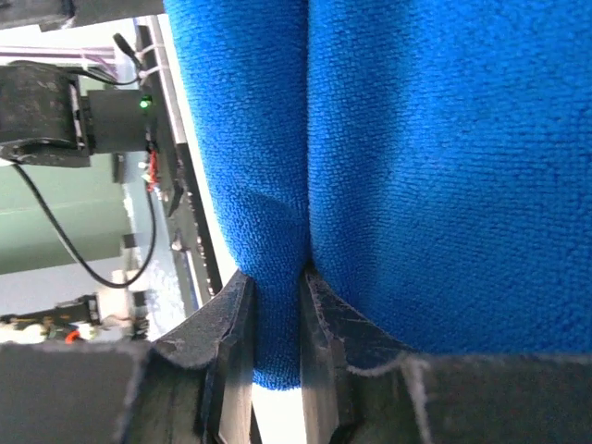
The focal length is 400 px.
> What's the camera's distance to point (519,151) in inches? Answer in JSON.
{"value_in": 2.8}
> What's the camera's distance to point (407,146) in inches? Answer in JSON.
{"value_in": 3.6}
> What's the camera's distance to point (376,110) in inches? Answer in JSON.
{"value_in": 3.7}
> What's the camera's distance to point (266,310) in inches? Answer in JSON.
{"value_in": 4.8}
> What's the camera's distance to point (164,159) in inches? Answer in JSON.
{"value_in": 15.3}
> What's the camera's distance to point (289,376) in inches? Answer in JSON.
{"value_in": 5.1}
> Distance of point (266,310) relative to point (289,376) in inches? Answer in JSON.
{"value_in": 1.0}
